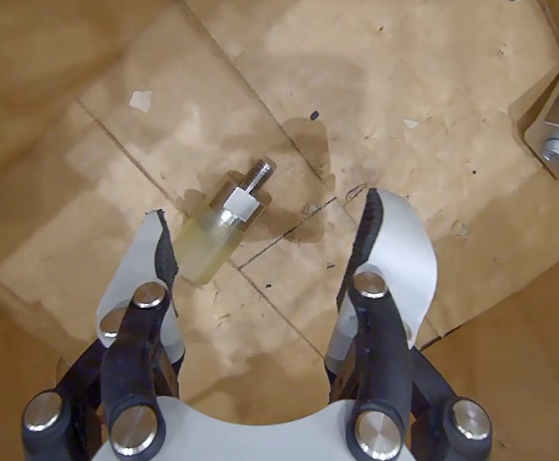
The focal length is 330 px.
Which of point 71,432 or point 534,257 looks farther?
point 534,257

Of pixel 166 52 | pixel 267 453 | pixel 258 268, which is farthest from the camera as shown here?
pixel 258 268

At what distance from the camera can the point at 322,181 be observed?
0.166m

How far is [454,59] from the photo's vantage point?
148 millimetres

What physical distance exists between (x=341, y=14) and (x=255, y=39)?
3.9cm

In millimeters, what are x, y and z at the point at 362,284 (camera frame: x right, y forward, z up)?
(19, 84, -14)

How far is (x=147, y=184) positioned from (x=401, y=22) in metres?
0.139

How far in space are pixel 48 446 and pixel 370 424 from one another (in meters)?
0.067

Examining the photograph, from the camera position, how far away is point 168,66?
137mm

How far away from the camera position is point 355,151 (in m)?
0.162

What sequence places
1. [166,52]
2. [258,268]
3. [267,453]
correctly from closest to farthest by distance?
[267,453]
[166,52]
[258,268]

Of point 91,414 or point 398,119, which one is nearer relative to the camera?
point 91,414

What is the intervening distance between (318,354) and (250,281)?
0.216 feet

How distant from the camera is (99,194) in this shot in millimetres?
158

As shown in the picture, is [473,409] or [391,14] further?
[391,14]

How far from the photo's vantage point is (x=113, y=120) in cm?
14.4

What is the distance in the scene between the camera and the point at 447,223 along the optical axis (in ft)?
0.597

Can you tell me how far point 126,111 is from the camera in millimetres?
142

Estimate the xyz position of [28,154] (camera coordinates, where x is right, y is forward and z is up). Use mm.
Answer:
(-120, 148, 35)

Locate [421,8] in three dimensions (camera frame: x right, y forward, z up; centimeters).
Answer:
(6.1, 13.8, 9.7)

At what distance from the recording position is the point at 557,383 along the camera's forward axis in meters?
0.161

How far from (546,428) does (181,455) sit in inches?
6.86

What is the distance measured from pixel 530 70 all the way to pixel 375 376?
16.8cm
